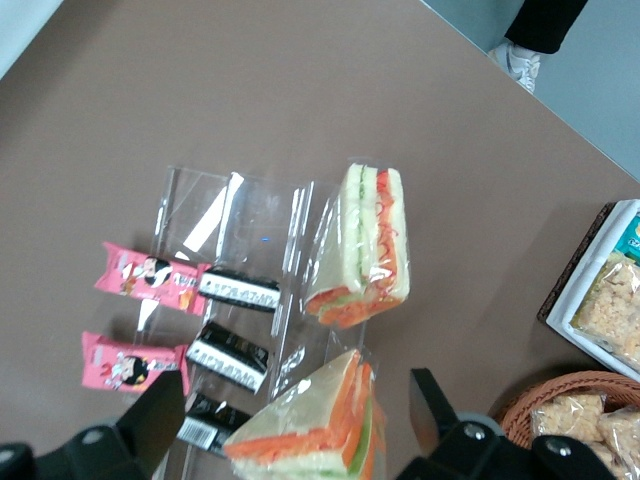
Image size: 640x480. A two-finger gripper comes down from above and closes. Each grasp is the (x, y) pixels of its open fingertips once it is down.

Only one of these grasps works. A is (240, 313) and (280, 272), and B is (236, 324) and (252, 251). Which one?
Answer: B

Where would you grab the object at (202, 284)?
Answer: [[236, 312], [248, 263]]

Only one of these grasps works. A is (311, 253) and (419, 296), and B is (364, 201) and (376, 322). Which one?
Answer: A

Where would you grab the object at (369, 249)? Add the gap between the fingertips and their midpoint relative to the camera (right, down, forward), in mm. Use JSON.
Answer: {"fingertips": [[318, 237], [426, 275]], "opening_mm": 86, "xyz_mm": [36, 12, 283]}

